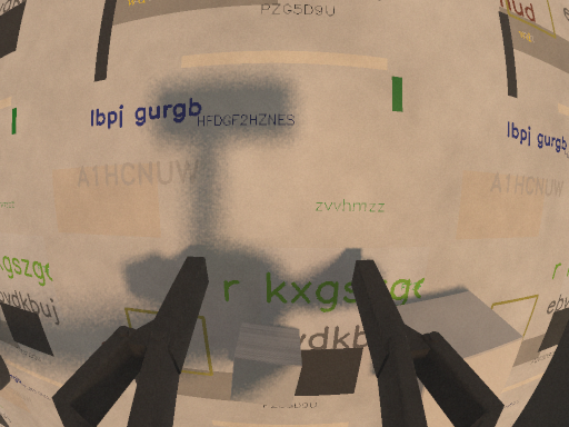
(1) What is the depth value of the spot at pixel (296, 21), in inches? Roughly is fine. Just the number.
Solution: 5
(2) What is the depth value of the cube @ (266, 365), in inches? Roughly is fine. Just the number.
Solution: 5
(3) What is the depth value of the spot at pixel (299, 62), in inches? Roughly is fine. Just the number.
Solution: 5
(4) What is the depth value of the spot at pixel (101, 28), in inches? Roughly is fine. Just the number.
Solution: 5
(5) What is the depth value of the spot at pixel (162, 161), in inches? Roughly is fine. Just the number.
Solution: 6
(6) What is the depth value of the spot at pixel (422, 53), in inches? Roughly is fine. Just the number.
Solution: 5
